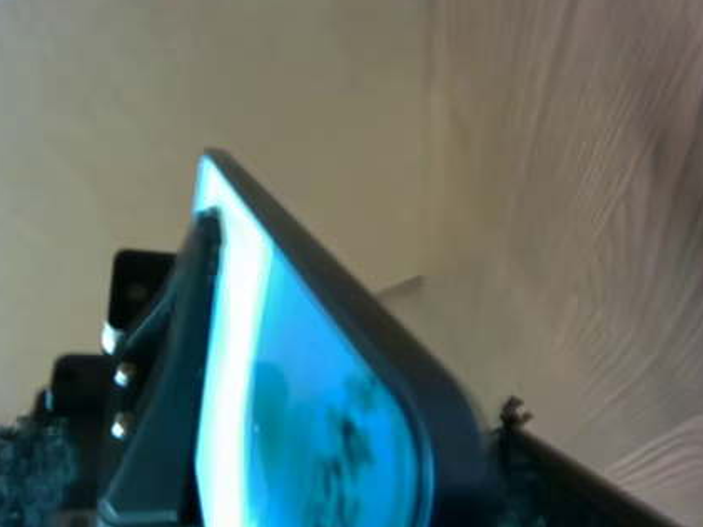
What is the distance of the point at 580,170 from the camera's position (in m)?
0.401

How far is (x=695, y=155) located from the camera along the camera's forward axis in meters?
0.302

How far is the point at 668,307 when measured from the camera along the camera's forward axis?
1.242 feet

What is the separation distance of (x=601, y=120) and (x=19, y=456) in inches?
14.50

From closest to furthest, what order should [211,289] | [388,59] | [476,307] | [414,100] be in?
[211,289], [388,59], [414,100], [476,307]

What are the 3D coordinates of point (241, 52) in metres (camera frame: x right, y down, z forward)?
(-0.097, -0.185, 0.460)

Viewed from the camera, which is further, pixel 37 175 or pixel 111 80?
pixel 37 175

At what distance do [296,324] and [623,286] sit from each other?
1.197 ft

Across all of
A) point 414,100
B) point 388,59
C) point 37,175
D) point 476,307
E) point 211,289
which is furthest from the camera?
point 476,307

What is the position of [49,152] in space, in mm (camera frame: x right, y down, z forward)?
(-274, -101, 457)

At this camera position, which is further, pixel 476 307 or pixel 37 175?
pixel 476 307

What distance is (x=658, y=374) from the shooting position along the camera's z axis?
0.423 meters

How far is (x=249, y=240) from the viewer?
129mm

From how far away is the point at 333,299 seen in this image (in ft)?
0.336

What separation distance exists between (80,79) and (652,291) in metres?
0.452

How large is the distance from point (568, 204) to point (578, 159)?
46mm

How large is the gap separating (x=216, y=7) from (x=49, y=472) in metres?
0.416

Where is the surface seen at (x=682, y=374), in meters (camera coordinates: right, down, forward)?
(0.219, 0.074, 0.396)

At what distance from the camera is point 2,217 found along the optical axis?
19.42 inches

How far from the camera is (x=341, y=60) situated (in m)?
0.513

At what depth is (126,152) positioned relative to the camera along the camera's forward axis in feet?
1.614

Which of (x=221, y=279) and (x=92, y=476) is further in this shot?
(x=92, y=476)

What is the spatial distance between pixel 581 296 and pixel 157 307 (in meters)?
0.403
